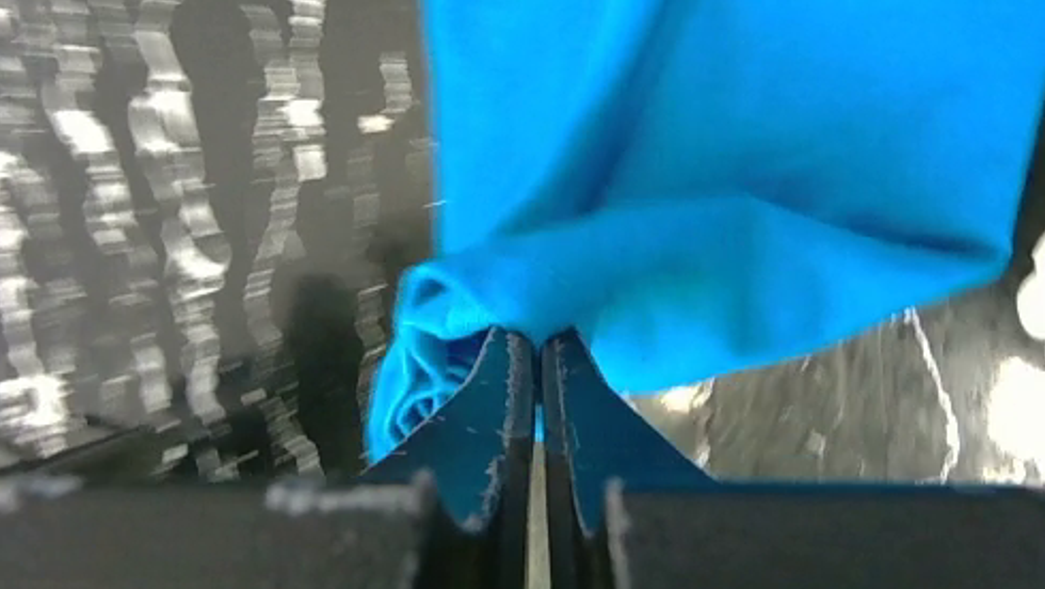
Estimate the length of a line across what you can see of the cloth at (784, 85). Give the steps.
Real size ~ 14.5 cm
Edge pixels: (429, 54), (1039, 108)
Size in pixels = sqrt((1039 - 429)**2 + (108 - 54)**2) = 612 px
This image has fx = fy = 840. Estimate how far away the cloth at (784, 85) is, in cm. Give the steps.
Distance = focal length * real size / size in pixels = 840 * 14.5 / 612 = 19.9 cm
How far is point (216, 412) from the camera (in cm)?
34.1
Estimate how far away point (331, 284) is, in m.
0.288
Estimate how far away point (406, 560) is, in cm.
3.4
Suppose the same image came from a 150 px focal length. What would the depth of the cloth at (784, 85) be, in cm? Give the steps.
Distance = focal length * real size / size in pixels = 150 * 14.5 / 612 = 3.6 cm
